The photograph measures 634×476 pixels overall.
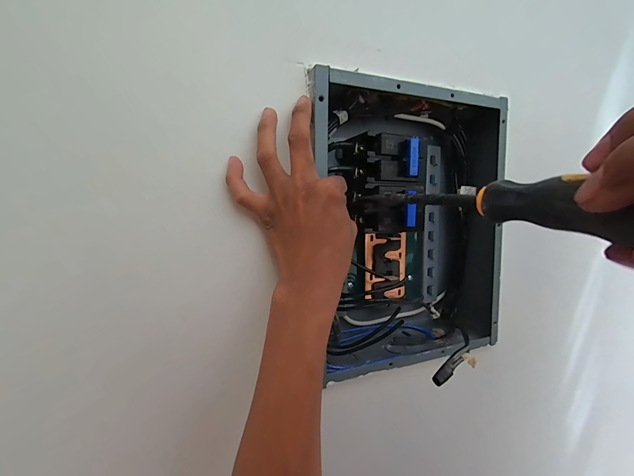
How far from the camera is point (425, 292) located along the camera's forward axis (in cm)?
41.3

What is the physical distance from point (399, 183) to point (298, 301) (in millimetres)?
161

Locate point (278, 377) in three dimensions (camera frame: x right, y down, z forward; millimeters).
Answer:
(-26, 94, 201)

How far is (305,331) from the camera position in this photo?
0.697 feet

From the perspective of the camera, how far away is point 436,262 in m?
0.411

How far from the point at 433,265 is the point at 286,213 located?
0.839ft

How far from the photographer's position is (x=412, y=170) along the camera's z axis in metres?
0.291

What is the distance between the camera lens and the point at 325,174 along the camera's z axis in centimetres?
27.5

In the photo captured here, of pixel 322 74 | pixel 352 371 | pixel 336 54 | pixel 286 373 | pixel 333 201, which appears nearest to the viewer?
pixel 286 373

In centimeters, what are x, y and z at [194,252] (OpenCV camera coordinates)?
(-11.1, 1.3, 27.0)

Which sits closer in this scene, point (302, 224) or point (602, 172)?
point (602, 172)

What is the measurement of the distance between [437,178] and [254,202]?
0.862ft

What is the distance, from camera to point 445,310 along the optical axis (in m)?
0.425

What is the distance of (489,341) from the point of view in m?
0.378

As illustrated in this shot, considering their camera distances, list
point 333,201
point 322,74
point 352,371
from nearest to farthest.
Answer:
point 333,201 < point 322,74 < point 352,371

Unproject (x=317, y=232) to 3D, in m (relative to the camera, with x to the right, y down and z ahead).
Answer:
(0.001, -0.005, 0.231)

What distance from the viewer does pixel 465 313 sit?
1.419 ft

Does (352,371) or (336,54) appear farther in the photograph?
(336,54)

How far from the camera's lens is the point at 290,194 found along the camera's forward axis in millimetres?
239

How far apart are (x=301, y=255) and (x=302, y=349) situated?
6.9 centimetres

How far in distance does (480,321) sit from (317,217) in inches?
13.30

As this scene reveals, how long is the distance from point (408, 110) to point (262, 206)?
23.0 centimetres

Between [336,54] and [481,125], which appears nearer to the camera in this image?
[481,125]
